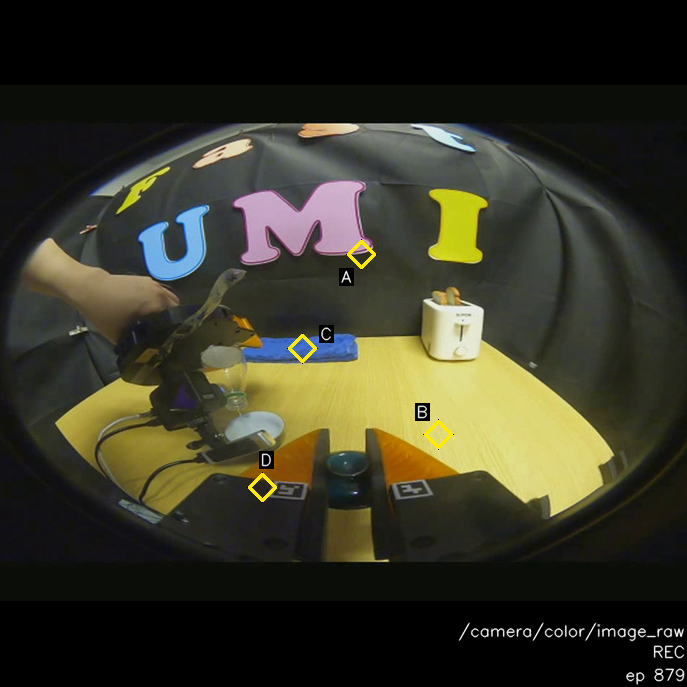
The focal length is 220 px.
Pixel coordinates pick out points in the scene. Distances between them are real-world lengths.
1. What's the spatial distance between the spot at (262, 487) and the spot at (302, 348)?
Around 21.2 in.
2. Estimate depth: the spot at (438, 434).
Around 10.2 in.
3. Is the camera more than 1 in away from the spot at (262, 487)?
Yes.
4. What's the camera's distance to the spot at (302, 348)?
Around 23.3 in.
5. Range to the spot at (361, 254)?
Around 20.7 in.
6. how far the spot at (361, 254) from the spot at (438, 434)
Around 19.7 in.
